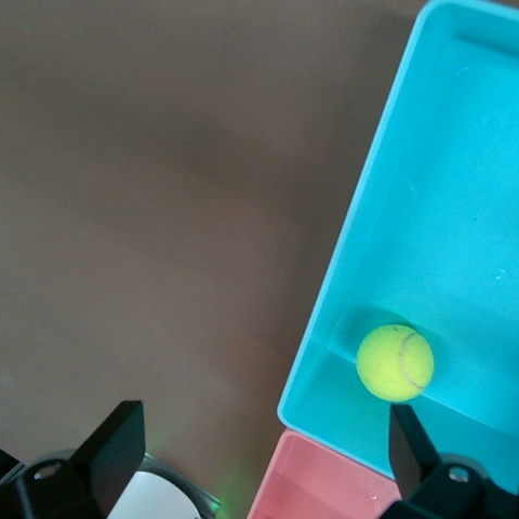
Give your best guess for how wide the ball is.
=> That'd be about 66 mm.
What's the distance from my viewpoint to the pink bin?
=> The camera is 513 mm from the pink bin.
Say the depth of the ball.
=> Approximately 342 mm.
